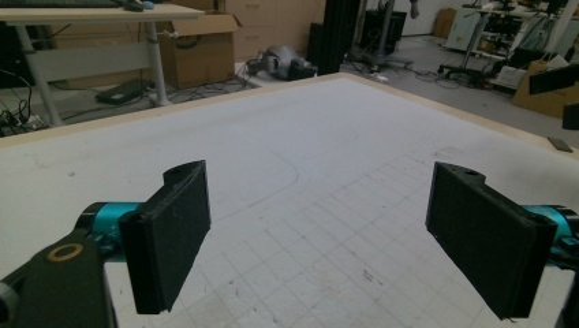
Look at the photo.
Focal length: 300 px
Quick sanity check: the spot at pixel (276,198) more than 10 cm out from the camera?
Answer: Yes.
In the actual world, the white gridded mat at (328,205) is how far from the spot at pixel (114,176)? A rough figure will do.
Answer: 21 cm.
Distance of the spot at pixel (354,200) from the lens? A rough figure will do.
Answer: 28 cm.
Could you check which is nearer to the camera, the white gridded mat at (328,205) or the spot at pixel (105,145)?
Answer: The white gridded mat at (328,205).
